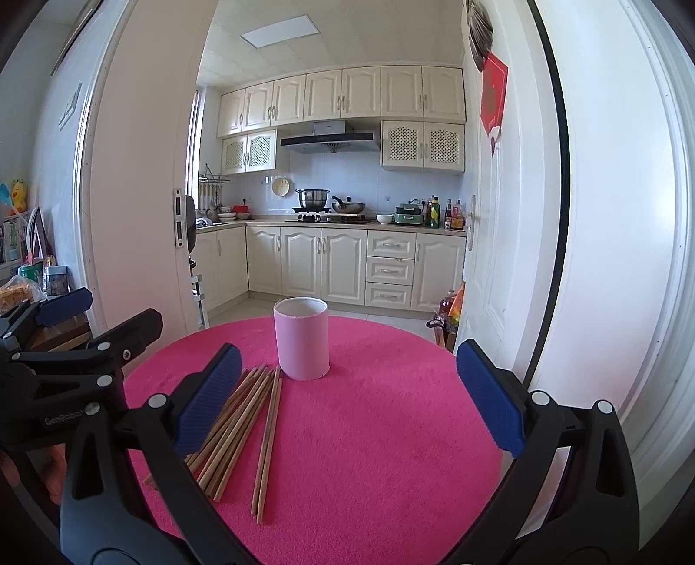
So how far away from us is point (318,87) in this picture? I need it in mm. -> The depth is 2125 millimetres.
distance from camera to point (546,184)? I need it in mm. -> It's roughly 365 millimetres from the lens.
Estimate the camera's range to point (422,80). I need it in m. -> I'd estimate 1.885 metres.
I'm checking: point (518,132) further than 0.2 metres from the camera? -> yes
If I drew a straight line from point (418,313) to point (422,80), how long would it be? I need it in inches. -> 82.4 inches
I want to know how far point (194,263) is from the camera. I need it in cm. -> Estimated at 103.8 centimetres.
